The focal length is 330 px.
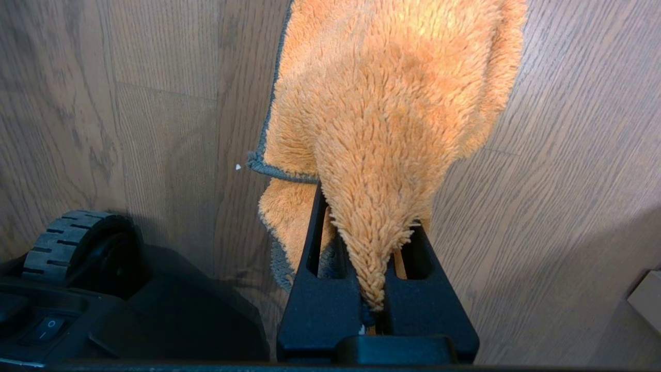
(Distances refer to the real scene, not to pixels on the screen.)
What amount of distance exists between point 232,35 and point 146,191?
0.824ft

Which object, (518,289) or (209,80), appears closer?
(209,80)

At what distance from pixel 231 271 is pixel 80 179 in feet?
0.815

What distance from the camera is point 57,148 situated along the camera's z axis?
44.4cm

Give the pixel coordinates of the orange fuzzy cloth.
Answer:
[393, 93]

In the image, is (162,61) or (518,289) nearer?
(162,61)

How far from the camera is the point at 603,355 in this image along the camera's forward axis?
0.503m

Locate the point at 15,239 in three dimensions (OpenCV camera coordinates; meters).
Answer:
(-0.500, 0.083, 0.515)

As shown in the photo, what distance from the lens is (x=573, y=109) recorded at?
0.362 meters

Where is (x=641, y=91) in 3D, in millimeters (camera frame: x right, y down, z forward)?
(331, -102, 350)

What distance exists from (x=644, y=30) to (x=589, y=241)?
9.80 inches

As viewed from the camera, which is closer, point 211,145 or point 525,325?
point 211,145

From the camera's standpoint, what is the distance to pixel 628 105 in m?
0.356

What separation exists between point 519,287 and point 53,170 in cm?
67.7

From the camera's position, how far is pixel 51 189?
47.2 centimetres

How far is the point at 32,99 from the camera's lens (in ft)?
1.373

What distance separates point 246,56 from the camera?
0.371m

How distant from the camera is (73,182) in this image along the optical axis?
0.465m
